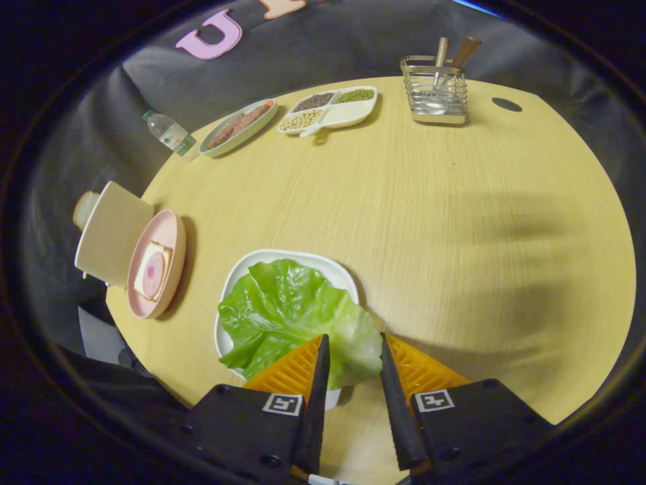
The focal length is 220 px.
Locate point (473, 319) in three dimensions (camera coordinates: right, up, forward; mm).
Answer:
(108, -65, 125)

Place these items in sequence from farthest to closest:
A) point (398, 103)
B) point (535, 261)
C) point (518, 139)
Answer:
point (398, 103), point (518, 139), point (535, 261)

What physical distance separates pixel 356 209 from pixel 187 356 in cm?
30.2

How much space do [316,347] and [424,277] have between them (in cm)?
9.9

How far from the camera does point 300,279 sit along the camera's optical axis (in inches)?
6.77

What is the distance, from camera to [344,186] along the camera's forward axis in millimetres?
227

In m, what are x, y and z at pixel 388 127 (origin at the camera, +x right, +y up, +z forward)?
(0.082, 0.181, 0.253)

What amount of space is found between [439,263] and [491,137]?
0.695 feet

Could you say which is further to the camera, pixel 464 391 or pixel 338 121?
pixel 338 121

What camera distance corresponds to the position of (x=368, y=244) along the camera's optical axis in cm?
18.7

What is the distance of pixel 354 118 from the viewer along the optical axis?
0.26 meters

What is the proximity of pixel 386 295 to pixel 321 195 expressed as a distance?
0.14 meters

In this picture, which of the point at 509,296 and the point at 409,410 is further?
the point at 509,296

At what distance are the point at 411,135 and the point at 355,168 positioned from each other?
92 millimetres

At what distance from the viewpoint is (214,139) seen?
1.435ft

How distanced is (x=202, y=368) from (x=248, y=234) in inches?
7.91

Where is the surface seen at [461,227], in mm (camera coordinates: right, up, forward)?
(116, 16, 160)

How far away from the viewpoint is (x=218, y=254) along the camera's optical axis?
0.855 ft

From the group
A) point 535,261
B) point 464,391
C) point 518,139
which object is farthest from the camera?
point 518,139

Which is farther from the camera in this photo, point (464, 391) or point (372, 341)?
point (372, 341)

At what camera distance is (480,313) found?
12.5 centimetres

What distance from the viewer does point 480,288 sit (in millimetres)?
133

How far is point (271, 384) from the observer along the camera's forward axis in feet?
0.27
